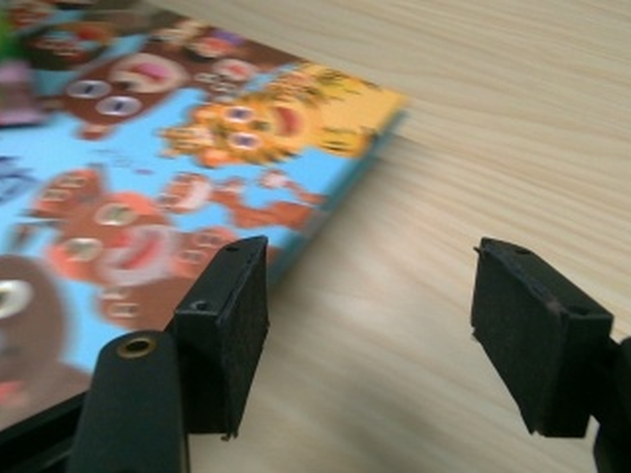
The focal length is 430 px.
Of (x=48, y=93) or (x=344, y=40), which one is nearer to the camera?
(x=48, y=93)

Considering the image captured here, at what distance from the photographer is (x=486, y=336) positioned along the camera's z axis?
9.2 centimetres

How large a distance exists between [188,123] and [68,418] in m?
0.115

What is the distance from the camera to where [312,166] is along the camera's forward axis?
0.471 ft

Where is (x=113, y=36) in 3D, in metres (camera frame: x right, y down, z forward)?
(-0.091, -0.090, 0.194)

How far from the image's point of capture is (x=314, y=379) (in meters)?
0.132

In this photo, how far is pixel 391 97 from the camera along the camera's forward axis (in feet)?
0.545

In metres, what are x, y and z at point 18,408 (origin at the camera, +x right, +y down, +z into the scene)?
(-0.067, 0.039, 0.098)

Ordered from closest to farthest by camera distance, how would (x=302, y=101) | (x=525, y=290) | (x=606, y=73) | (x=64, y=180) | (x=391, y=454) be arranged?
(x=525, y=290)
(x=391, y=454)
(x=64, y=180)
(x=302, y=101)
(x=606, y=73)

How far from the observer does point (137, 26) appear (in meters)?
0.199

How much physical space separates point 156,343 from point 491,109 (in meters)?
0.194

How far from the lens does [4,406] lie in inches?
3.89

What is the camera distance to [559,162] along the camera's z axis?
0.599ft

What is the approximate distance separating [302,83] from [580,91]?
0.145 meters

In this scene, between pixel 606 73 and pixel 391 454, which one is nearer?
pixel 391 454

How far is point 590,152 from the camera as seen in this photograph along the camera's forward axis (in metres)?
0.186

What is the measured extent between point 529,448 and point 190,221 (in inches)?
4.63
